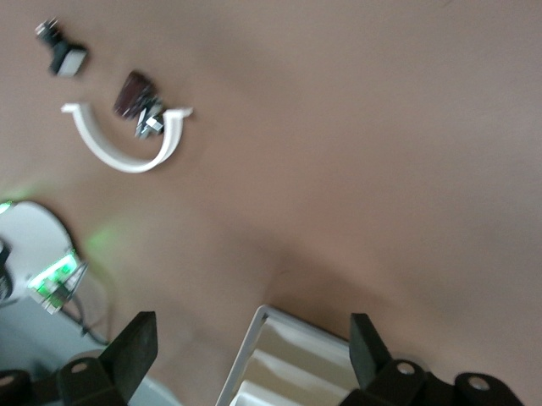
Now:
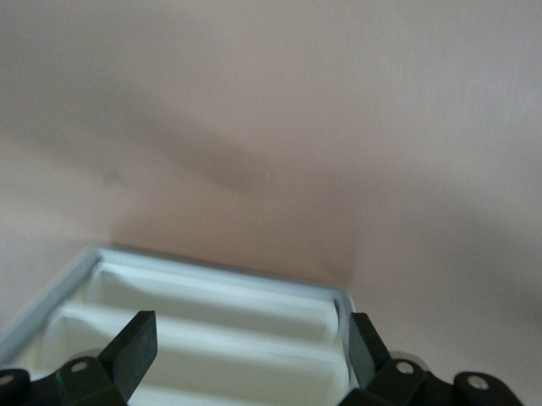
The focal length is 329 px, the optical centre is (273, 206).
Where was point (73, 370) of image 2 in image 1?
on the gripper
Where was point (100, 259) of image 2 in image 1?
[266, 315]
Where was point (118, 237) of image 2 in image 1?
[278, 303]
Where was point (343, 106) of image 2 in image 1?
[456, 277]
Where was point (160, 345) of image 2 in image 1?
[303, 387]
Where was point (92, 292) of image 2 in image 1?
[261, 338]
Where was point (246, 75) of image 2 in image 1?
[397, 246]
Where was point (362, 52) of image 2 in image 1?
[478, 253]
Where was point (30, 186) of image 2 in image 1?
[234, 262]
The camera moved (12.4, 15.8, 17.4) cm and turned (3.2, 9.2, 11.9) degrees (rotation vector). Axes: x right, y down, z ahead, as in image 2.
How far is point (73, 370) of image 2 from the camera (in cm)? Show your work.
Same point in image 1: it moves with the camera, so can't triangulate
Depth ≈ 10.2 cm
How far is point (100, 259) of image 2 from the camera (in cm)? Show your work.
Same point in image 1: (266, 315)
Lens distortion: small
Without the rotation = (266, 315) rotated by (-3.2, -9.2, -11.9) degrees = (238, 342)
Parallax in x = 238 - 100 = 138 px
Pixels from centre = 238 - 273 = -35 px
Depth = (focal length · move right - pixels from centre · move ahead) / parallax = (329 · 12.4 - (-35) · 17.4) / 138 = (4079.6 - (-609)) / 138 = 4688.6 / 138 = 34.0 cm
